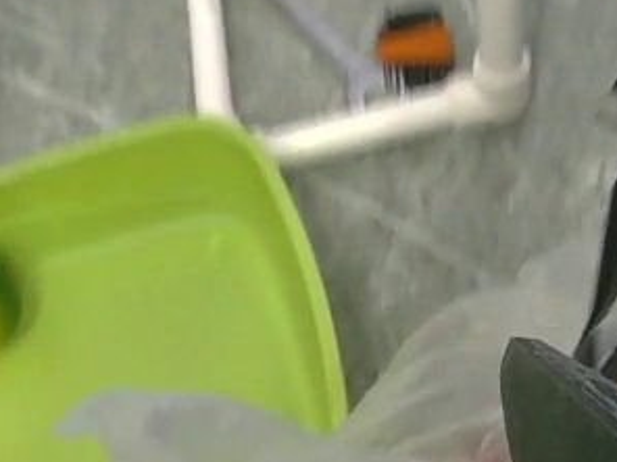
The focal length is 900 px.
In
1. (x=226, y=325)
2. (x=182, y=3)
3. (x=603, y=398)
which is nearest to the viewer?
(x=603, y=398)

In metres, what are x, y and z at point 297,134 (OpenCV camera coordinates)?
(-0.008, -0.062, 0.577)

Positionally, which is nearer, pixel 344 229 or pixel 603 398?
pixel 603 398

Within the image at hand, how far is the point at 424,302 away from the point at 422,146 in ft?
0.360

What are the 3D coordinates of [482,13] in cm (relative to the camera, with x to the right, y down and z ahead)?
(9.6, -12.0, 50.3)

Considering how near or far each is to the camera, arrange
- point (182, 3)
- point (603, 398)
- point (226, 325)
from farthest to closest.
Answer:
point (182, 3)
point (226, 325)
point (603, 398)

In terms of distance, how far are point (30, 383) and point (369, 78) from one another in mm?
300

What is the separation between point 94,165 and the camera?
1.802ft

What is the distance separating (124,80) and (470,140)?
0.262 m

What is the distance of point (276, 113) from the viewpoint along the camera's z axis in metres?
0.623

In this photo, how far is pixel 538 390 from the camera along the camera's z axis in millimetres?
129

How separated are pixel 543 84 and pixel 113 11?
33.5 cm

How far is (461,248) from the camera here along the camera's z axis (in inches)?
21.48

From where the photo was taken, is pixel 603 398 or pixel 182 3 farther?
pixel 182 3

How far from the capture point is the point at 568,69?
59.0cm

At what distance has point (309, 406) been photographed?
0.514m

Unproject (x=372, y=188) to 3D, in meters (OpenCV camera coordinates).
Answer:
(0.040, -0.027, 0.578)

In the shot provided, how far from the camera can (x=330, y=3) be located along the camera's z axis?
0.661m

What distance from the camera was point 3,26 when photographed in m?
0.726

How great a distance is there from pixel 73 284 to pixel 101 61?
189 millimetres

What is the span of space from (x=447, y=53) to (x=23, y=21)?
34.7 cm

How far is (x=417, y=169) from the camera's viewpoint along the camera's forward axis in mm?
578
